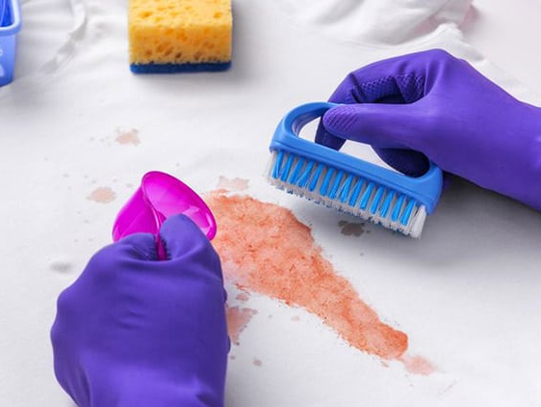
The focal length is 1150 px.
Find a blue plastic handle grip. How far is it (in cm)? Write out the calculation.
Location: (350, 162)
Edge pixels: (279, 123), (437, 197)
Size in the image = √((437 - 279)² + (197 - 123)²) = 174 px
Real size ≈ 12.8 cm
Depth = focal length · real size / size in the image = 1150 · 12.8 / 174 = 84.6 cm
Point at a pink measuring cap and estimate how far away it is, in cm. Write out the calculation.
Location: (161, 208)
Edge pixels: (117, 213), (207, 205)
Size in the image = √((207 - 117)² + (213 - 205)²) = 90 px
Real size ≈ 6.6 cm
Depth = focal length · real size / size in the image = 1150 · 6.6 / 90 = 84.3 cm
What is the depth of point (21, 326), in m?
0.809
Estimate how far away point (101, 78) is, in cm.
97.8
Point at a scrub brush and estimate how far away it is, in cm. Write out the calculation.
Location: (349, 177)
Edge pixels: (270, 143), (430, 212)
Size in the image = √((430 - 270)² + (212 - 143)²) = 174 px
Real size ≈ 12.9 cm
Depth = focal length · real size / size in the image = 1150 · 12.9 / 174 = 85.3 cm
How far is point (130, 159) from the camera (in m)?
0.914
